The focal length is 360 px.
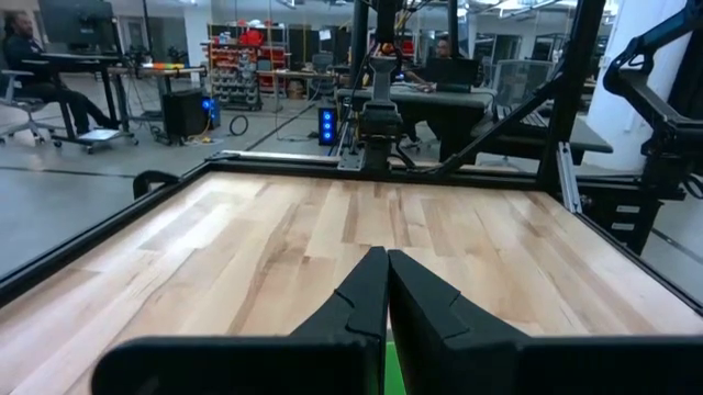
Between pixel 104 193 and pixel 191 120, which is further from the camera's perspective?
pixel 191 120

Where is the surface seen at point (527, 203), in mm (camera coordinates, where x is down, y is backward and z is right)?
(5, -669, 327)

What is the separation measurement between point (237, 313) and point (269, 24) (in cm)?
462.5

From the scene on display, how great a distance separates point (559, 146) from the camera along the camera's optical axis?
2.398 feet

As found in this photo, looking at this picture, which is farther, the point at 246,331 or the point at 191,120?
the point at 191,120

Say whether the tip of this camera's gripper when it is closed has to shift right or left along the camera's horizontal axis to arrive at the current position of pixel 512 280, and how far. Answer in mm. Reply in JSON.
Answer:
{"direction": "right", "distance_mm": 189}

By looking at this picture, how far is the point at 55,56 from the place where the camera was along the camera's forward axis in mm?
3241

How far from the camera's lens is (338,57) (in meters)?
4.406

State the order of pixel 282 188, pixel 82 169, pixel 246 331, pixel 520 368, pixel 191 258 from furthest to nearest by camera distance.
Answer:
pixel 82 169, pixel 282 188, pixel 191 258, pixel 246 331, pixel 520 368

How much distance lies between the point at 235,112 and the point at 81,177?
7.118 ft

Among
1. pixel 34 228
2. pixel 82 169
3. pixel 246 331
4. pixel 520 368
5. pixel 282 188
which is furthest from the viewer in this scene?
pixel 82 169

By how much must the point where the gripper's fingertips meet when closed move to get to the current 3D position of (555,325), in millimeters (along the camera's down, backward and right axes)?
(114, -266, 203)

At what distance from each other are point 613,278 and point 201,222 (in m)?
0.582

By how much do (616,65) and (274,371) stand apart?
43.33 inches

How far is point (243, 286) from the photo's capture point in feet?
1.348

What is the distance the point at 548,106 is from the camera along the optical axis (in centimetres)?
79.2

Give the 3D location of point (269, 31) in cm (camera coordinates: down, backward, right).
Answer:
(-207.6, -432.7, -104.0)

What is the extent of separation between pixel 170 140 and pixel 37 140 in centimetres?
121.7

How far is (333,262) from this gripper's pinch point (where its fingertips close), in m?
0.364

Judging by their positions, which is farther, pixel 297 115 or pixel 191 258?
pixel 297 115

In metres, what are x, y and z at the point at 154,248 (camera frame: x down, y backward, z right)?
(0.063, -0.469, -0.266)

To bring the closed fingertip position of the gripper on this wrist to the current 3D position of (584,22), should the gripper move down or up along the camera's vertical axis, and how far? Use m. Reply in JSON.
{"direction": "up", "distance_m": 0.340}

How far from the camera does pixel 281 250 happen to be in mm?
485

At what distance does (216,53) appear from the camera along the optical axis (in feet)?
14.391

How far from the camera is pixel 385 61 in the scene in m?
0.745

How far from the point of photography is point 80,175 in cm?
280.6

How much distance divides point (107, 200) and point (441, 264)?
2.711 m
